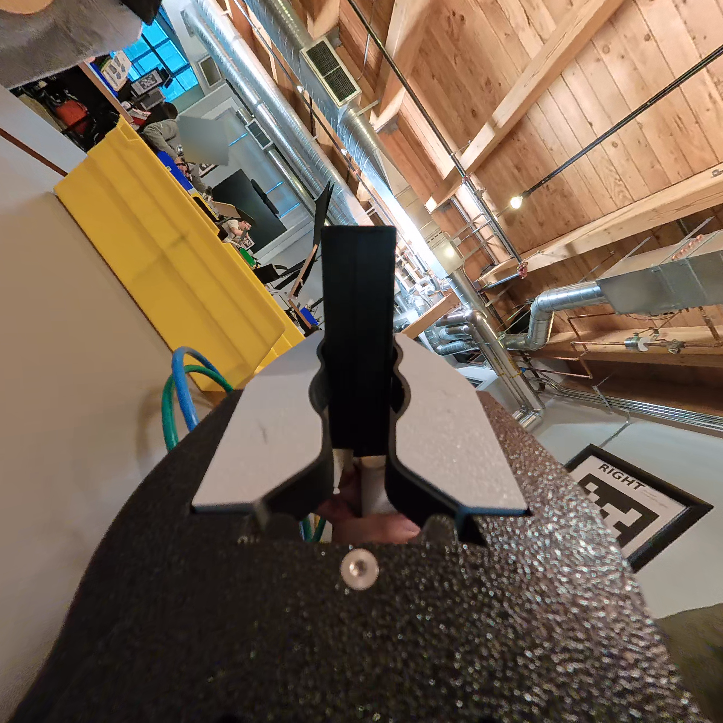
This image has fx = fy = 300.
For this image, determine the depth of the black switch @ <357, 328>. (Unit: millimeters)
106

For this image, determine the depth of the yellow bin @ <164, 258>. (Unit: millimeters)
297

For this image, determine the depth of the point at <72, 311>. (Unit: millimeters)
204

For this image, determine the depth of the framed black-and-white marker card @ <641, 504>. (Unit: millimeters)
632

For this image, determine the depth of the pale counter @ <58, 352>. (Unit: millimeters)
170

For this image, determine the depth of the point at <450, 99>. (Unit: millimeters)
3115

